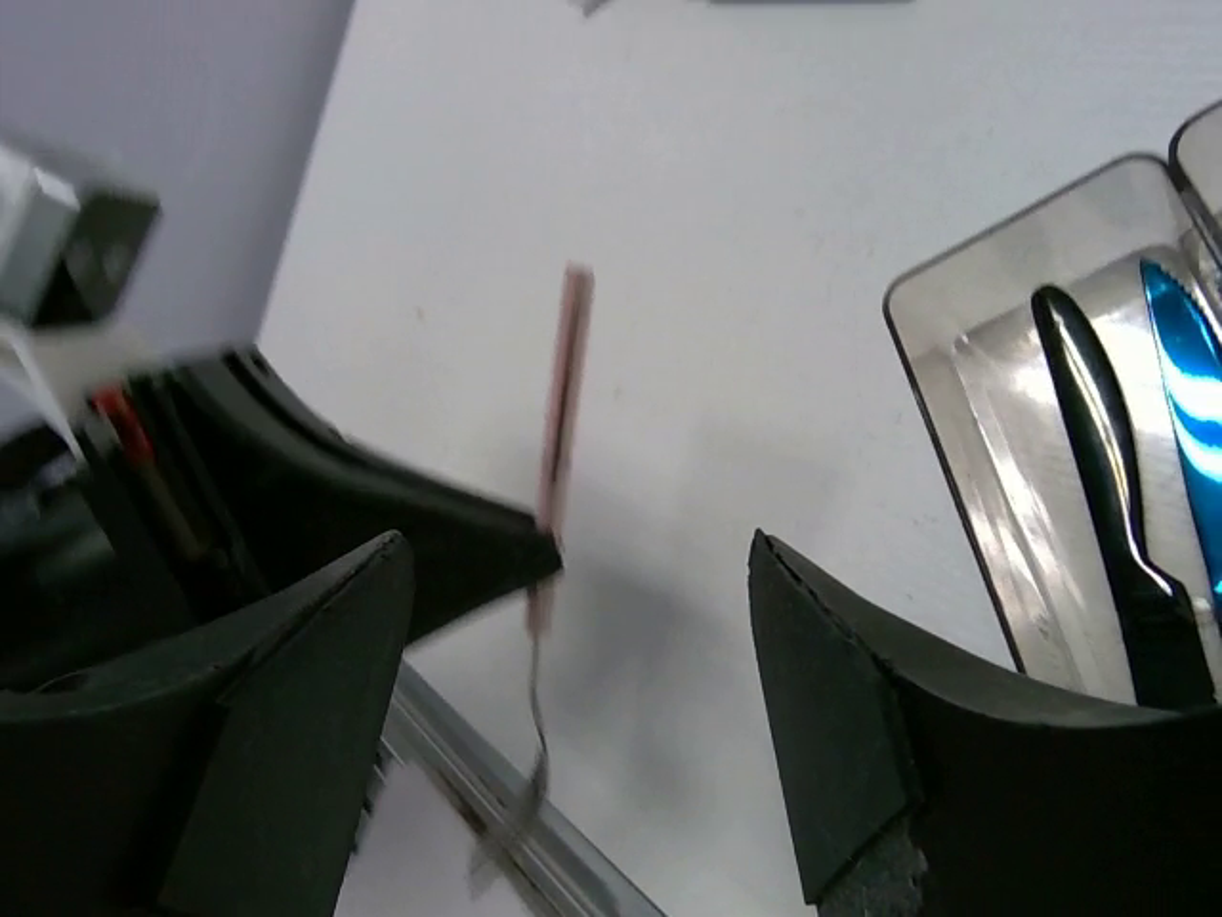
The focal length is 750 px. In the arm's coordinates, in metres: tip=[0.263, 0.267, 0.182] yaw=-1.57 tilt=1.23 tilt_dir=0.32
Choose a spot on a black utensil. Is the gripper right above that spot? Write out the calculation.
Black utensil: at (1108, 505)
Going straight down, the gripper lands at: (897, 595)
Gap right in the image ≈ 0.069 m
Gap up in the image ≈ 0.026 m
Image right, in the arm's axes = (cos(yaw), sin(yaw)) = (cos(-1.57), sin(-1.57)) = (0.001, -1.000)
Image up, in the arm's axes = (-sin(yaw), cos(yaw)) = (1.000, 0.001)
Move = gap right · image right + gap up · image up = 0.069 · (0.001, -1.000) + 0.026 · (1.000, 0.001) = (0.026, -0.069) m
New position = tip + move = (0.263, 0.267) + (0.026, -0.069) = (0.289, 0.198) m
Length of the move = √(0.026² + (-0.069)²) = 0.074 m
Lined up (within 0.02 m)? 0.074 ≥ 0.02, so no
